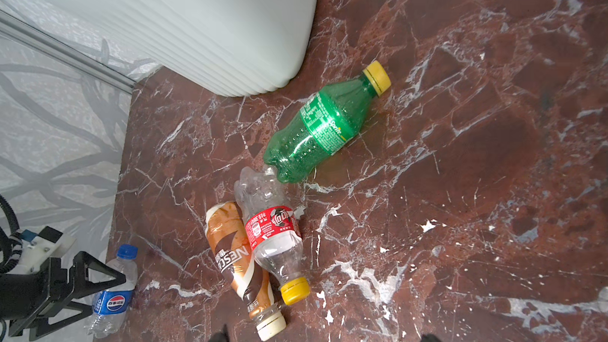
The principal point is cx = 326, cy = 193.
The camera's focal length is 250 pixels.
x, y, z in centimeters of the dimpled green bottle relative to the camera (x right, y down, z forward)?
(0.8, -7.7, 26.3)
